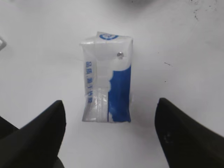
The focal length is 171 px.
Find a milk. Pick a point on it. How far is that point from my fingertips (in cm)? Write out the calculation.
Where the fingertips would meet: at (111, 113), depth ≈ 12.1 cm
Milk: at (107, 78), depth ≈ 11.7 cm
Forward = object depth − fingertip depth = 11.7 − 12.1 = -0.4 cm
Right of the fingertips ≈ -0.3 cm
Down from the fingertips ≈ -2.5 cm
Straight-line distance = √(forward² + right² + down²) = √((-0.4)² + (-0.3)² + (-2.5)²) = 2.5 cm
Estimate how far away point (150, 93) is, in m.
0.22
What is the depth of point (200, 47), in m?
0.21
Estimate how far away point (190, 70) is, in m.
0.21
